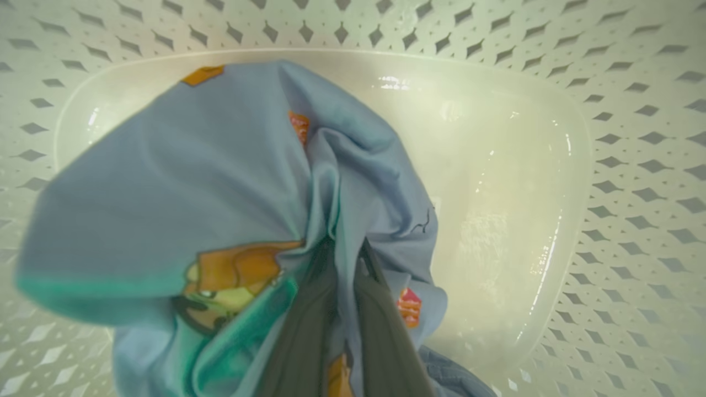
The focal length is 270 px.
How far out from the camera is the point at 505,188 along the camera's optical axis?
0.521 ft

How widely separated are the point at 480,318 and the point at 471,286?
2.3cm

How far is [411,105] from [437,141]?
26 millimetres

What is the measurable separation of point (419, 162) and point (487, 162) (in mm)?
40

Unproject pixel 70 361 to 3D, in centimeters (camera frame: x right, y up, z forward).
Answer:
(-13.7, -8.2, 11.8)

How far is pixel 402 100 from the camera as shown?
14.1 cm

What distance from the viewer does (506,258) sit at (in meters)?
0.167

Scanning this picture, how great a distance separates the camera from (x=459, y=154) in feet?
0.510

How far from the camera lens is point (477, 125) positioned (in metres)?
0.148

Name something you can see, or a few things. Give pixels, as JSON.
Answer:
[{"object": "clothes", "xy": [182, 166]}, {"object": "basket", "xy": [634, 166]}]

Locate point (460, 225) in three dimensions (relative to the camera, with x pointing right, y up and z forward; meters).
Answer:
(0.065, -0.020, 0.166)

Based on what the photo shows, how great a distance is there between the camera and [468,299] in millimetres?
174

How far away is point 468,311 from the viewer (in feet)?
0.575

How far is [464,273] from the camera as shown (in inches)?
6.79
